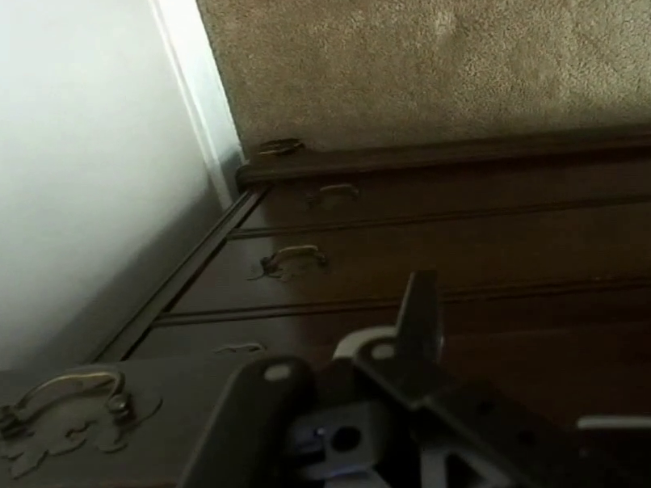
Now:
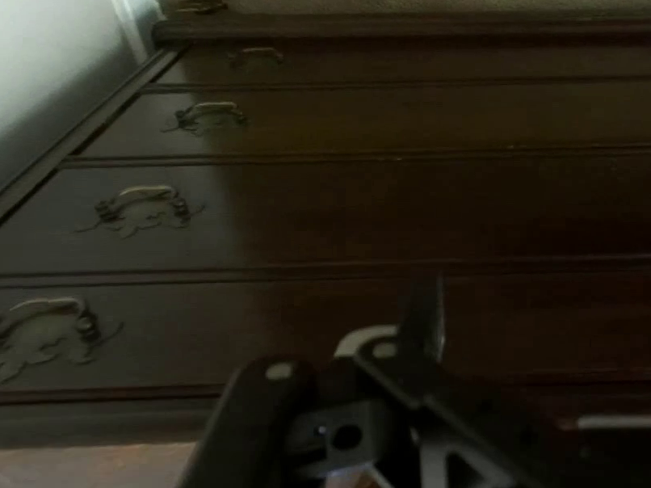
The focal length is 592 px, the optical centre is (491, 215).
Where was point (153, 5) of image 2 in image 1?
[237, 149]
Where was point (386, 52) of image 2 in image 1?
[456, 180]
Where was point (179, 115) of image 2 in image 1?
[264, 261]
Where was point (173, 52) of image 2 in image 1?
[256, 194]
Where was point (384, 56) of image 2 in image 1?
[455, 184]
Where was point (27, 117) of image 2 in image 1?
[123, 270]
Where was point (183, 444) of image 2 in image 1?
out of view
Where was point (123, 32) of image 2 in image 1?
[209, 178]
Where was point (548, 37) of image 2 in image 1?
[614, 152]
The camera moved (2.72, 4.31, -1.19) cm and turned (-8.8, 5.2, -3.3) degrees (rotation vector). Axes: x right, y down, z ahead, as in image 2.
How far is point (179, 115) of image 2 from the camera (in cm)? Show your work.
Match in image 1: (264, 261)
Lens distortion: small
Without the rotation = (264, 261) rotated by (8.8, -5.2, 3.3) degrees = (200, 155)
Disparity in y = 155 − 115 = 40 px
Pixels from centre = 155 − 215 = -60 px
Depth = (focal length × move down − pixels from centre × move ahead) ÷ disparity = (592 × 4.31 − (-60) × (-1.19)) ÷ 40 = (2551.52 − 71.4) ÷ 40 = 2480.12 ÷ 40 = 62.0 cm
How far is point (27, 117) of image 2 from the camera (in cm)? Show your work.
Match in image 1: (123, 270)
Lens distortion: small
Without the rotation = (123, 270) rotated by (8.8, -5.2, 3.3) degrees = (44, 155)
Disparity in y = 155 − 117 = 38 px
Pixels from centre = 155 − 215 = -60 px
Depth = (focal length × move down − pixels from centre × move ahead) ÷ disparity = (592 × 4.31 − (-60) × (-1.19)) ÷ 38 = (2551.52 − 71.4) ÷ 38 = 2480.12 ÷ 38 = 65.3 cm
